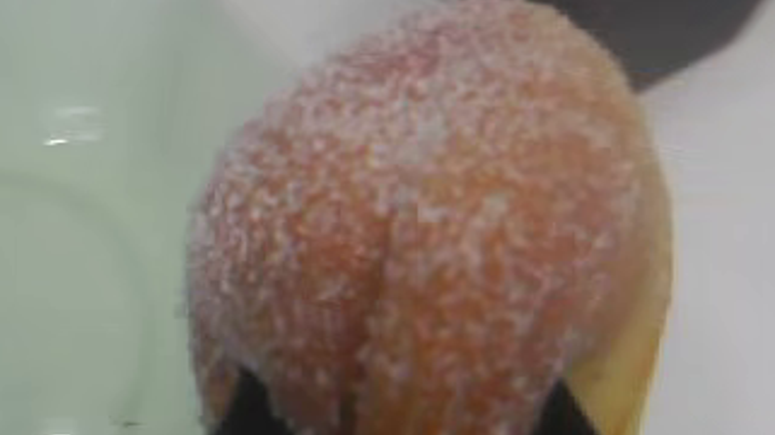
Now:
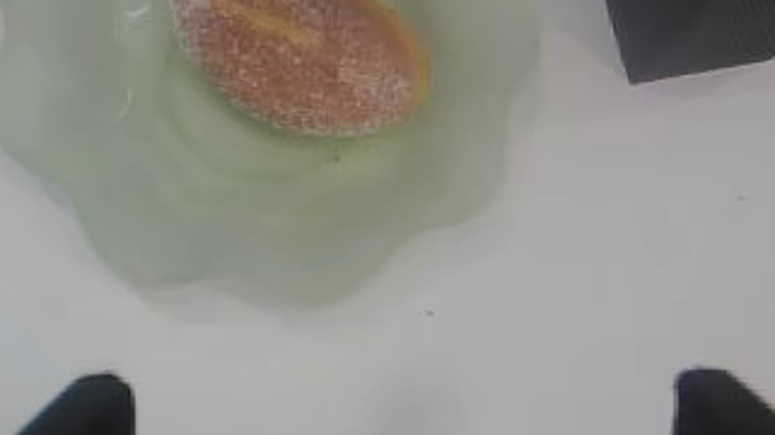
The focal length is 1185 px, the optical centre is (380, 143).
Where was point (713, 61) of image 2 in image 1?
[646, 78]
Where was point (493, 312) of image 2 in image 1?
out of view
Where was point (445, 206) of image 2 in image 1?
out of view
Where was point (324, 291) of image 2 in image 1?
out of view
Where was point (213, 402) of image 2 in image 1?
out of view
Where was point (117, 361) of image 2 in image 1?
out of view
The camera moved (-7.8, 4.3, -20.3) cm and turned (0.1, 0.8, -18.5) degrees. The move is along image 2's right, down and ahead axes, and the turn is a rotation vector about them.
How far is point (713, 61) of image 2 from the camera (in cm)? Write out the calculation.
Match in image 1: (646, 78)
Lens distortion: small
Corrected for the turn = (646, 78) rotated by (-0.1, -0.8, 18.5) degrees = (635, 165)
Shift in y = 165 - 61 = 104 px
Pixels from centre = 165 - 143 = 22 px
Depth = (focal length × move down - pixels from centre × move ahead) / shift = (1185 × 4.3 - 22 × (-20.3)) / 104 = (5095.5 - (-446.6)) / 104 = 5542.1 / 104 = 53.3 cm
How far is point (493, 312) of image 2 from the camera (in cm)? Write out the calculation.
Match in image 1: out of view, so can't triangulate
Depth ≈ 50.6 cm
